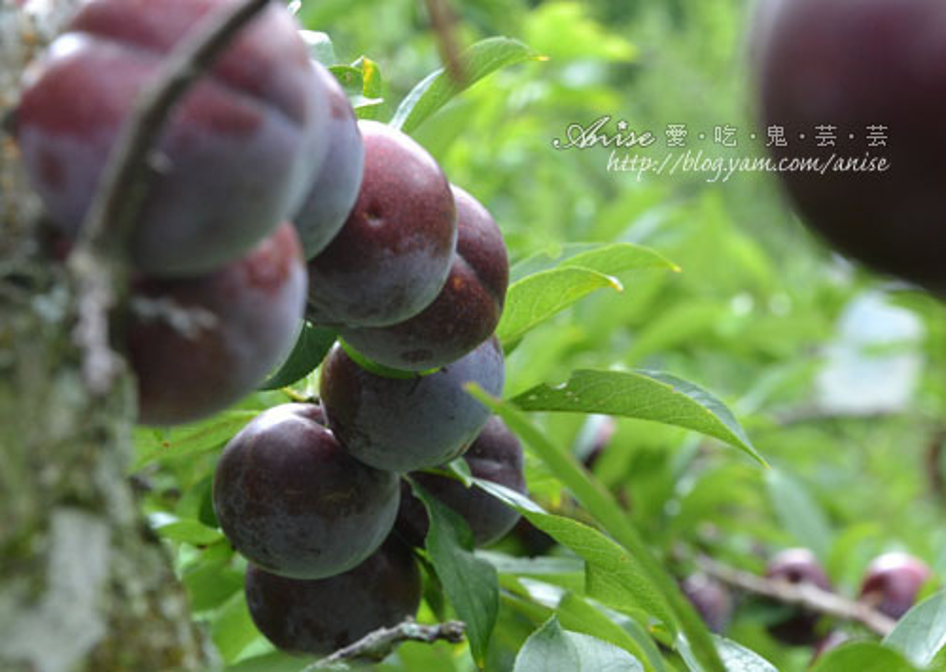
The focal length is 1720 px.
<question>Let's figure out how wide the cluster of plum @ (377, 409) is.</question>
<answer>7.3cm</answer>
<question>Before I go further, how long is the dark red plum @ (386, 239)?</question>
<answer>4.8cm</answer>
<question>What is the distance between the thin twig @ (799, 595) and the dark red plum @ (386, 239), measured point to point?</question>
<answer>48.3cm</answer>
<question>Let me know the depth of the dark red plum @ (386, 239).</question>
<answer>42.7cm</answer>
